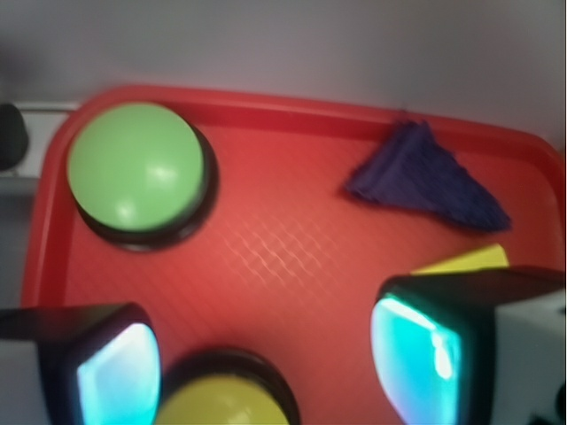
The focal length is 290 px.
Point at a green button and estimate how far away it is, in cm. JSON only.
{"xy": [136, 164], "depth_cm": 14.7}
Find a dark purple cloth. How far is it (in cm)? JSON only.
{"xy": [412, 173], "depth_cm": 18.7}
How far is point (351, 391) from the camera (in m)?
0.17
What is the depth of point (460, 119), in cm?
20.5
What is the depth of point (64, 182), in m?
0.16
